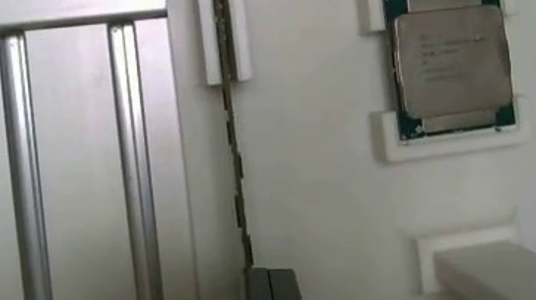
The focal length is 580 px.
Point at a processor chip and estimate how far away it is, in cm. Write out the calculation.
Pixel: (448, 34)
Edge pixels: (393, 68), (507, 53)
Span in the image = √((507 − 393)² + (68 − 53)²) = 115 px
True span ≈ 4.2 cm
Distance = focal length × true span ÷ span in the image = 580 × 4.2 ÷ 115 = 21.2 cm
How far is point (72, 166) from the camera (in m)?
0.210
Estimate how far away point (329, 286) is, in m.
0.209
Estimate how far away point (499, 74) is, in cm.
20.7
